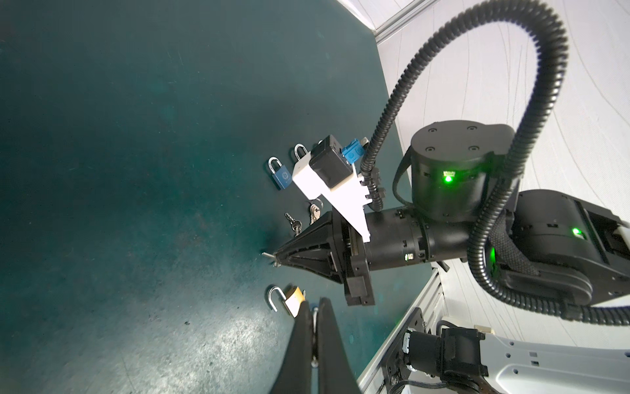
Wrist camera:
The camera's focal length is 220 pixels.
How much distance separates the camera from point x=199, y=187? Give it in mm. -> 230 mm.
how far away is point x=344, y=358 from the camera in this shot
Give it in mm. -> 65 mm.
What's the depth of point x=321, y=65 in this frame? Give it in mm. -> 439 mm.
the depth at point x=206, y=132? Give it in mm. -> 245 mm.
